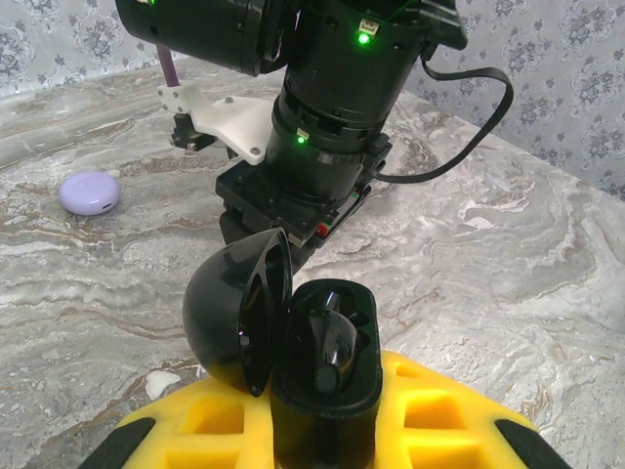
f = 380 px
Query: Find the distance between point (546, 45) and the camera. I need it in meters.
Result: 0.572
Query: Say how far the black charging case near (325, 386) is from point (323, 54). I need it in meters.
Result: 0.140
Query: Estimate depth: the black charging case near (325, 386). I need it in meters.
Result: 0.064
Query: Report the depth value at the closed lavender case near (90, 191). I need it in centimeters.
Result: 34.2
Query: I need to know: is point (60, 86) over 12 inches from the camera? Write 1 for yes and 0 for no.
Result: 1
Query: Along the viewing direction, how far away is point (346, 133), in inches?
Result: 7.3
